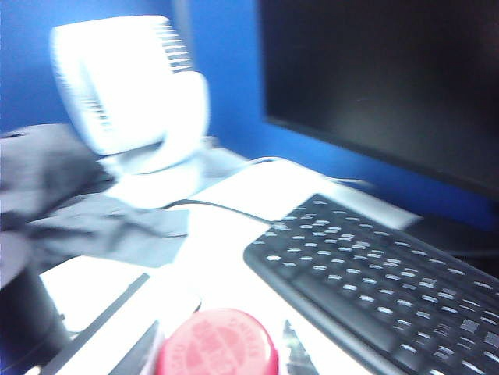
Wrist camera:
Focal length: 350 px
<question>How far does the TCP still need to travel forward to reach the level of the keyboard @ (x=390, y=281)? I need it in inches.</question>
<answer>The keyboard @ (x=390, y=281): 7.8 in.</answer>
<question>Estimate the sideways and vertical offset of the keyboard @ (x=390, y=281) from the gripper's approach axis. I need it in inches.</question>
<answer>Move the gripper 5.6 in right and 7.4 in down.</answer>
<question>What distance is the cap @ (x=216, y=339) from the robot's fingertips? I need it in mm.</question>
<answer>10 mm, roughly.</answer>
